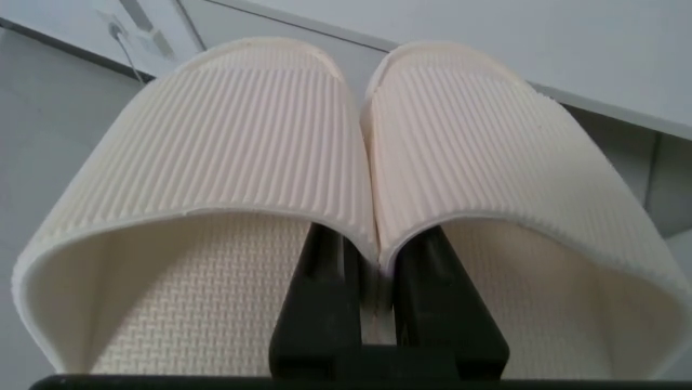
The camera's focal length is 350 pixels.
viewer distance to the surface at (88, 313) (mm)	143
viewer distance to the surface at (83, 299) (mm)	139
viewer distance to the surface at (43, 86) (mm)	1622
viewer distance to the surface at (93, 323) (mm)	140
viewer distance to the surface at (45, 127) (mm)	1567
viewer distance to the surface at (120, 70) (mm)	1417
